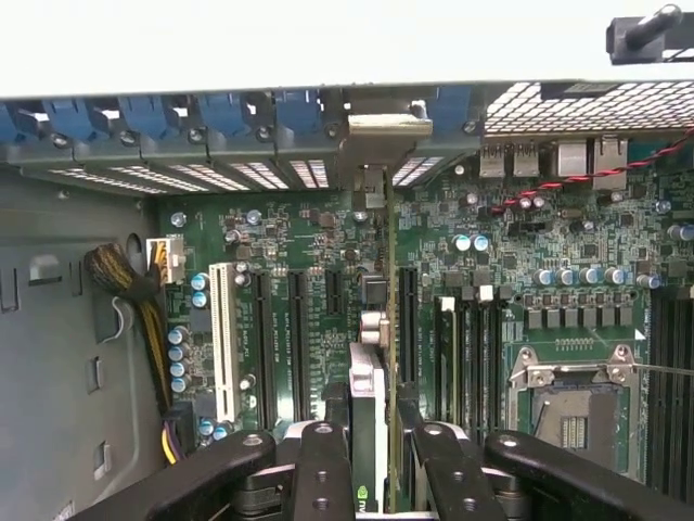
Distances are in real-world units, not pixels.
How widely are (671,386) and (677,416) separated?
1.9 centimetres

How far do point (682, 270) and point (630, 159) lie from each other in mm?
71

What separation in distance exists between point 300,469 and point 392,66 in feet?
0.279

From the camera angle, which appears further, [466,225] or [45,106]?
[466,225]

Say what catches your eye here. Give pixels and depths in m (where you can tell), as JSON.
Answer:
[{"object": "processor socket", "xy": [576, 407], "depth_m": 0.246}, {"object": "silver bracket", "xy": [382, 136]}, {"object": "motherboard", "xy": [313, 250], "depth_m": 0.241}, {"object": "gpu", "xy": [369, 396], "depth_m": 0.129}]

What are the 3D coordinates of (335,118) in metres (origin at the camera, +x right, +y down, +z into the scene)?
(-0.003, -0.044, 0.128)

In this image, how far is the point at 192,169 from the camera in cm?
15.4

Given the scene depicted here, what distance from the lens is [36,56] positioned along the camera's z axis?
8.6cm

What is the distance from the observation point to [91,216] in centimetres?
18.5

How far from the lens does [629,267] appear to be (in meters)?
0.243

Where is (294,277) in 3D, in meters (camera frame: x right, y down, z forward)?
(-0.028, 0.006, 0.236)

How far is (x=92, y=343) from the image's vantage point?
0.185 m

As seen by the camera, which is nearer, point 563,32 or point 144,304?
point 563,32

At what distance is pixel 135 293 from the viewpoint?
179mm

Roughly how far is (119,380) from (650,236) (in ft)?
0.971

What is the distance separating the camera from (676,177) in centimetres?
24.0

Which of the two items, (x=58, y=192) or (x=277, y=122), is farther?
(x=58, y=192)

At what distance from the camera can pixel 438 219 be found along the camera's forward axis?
240mm
